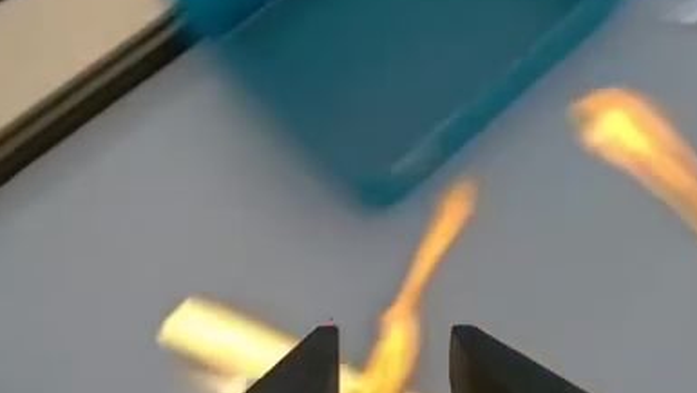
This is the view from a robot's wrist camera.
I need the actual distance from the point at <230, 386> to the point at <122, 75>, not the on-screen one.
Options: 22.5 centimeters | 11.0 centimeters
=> 22.5 centimeters
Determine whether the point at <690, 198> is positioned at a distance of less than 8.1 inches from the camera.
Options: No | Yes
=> No
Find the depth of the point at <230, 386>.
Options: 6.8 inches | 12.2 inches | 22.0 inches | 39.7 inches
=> 12.2 inches
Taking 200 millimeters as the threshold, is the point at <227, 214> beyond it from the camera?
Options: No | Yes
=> Yes
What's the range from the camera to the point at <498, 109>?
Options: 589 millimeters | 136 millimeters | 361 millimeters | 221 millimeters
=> 361 millimeters
